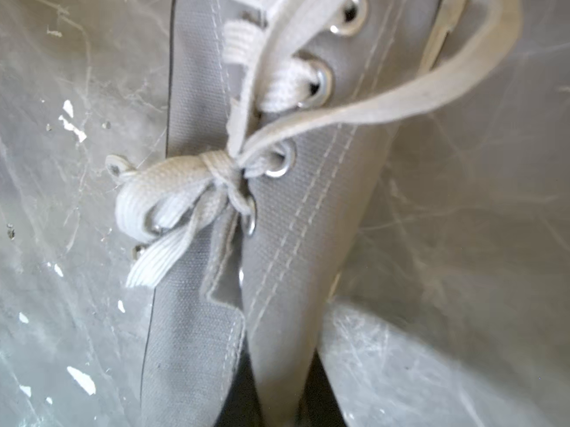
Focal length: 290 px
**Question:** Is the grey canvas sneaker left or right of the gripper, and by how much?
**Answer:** Right: 1.1 cm.

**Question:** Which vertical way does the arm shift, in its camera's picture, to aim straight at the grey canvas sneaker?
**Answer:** Up.

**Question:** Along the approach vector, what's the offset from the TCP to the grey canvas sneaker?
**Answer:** About 1.6 cm.

